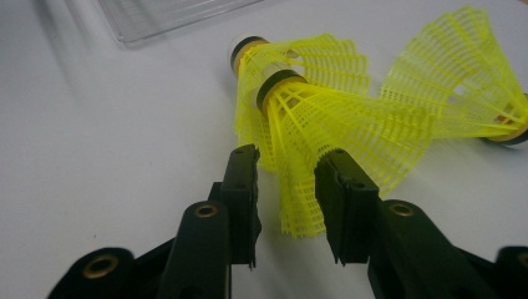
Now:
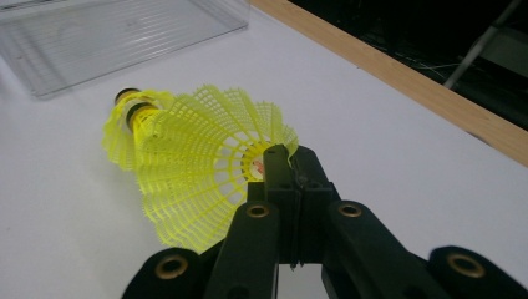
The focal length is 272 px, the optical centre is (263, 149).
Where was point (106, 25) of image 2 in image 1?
out of view
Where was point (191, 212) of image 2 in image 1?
hidden
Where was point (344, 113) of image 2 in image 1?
out of view
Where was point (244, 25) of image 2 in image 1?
out of view
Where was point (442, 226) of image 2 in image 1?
out of view
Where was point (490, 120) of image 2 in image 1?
out of view
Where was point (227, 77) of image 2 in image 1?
[370, 32]
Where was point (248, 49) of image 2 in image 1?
out of view
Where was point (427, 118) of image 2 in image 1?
out of view
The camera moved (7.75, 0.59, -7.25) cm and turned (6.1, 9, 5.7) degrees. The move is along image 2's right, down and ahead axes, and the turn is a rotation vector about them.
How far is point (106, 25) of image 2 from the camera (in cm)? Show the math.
In image 1: out of view, so can't triangulate
Depth ≈ 32.5 cm
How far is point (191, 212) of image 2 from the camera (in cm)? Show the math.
In image 1: hidden, so can't triangulate
Depth ≈ 16.2 cm
